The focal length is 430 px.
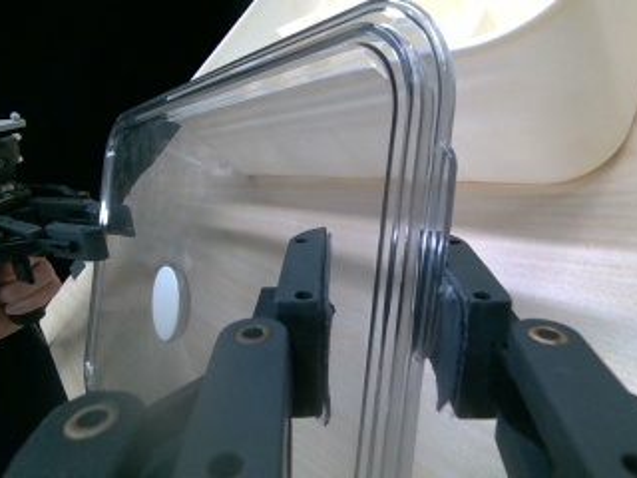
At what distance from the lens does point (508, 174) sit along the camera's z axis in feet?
0.568

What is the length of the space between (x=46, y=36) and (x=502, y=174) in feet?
4.153

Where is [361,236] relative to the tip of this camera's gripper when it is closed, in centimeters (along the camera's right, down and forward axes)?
(0.9, -0.8, 11.2)

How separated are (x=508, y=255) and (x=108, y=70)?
122.1 cm

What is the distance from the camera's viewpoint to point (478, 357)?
0.075m

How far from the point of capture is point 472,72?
0.132 metres

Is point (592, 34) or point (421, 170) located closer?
point (421, 170)

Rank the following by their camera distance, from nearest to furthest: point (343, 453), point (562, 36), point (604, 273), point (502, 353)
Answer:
point (502, 353), point (562, 36), point (604, 273), point (343, 453)

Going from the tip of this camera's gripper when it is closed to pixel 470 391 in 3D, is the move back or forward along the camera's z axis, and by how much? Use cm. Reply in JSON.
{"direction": "back", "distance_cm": 3.5}

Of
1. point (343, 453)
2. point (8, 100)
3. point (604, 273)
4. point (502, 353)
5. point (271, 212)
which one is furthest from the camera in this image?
point (8, 100)

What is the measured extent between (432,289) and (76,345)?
1.390 ft

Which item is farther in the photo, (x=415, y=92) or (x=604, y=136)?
(x=604, y=136)

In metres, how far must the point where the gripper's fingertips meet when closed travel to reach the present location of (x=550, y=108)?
0.083

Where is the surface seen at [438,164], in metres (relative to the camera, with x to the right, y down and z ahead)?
(0.024, -0.015, 0.086)

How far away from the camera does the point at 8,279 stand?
33.0 cm

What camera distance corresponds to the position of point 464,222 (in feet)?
0.614

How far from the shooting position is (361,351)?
0.184 meters

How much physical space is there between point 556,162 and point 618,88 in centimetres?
3.0

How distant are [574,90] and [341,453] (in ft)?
0.492

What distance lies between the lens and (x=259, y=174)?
0.327 meters

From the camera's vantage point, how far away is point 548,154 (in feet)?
0.504

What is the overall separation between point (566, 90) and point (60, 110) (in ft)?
4.142

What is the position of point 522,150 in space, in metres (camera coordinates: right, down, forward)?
(0.076, -0.033, 0.157)

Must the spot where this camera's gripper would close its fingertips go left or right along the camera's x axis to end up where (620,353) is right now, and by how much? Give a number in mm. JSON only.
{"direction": "right", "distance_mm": 75}

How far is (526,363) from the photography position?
0.210 ft

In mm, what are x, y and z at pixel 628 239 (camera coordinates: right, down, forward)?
(103, 0, 139)

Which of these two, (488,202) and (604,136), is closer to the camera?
(604,136)
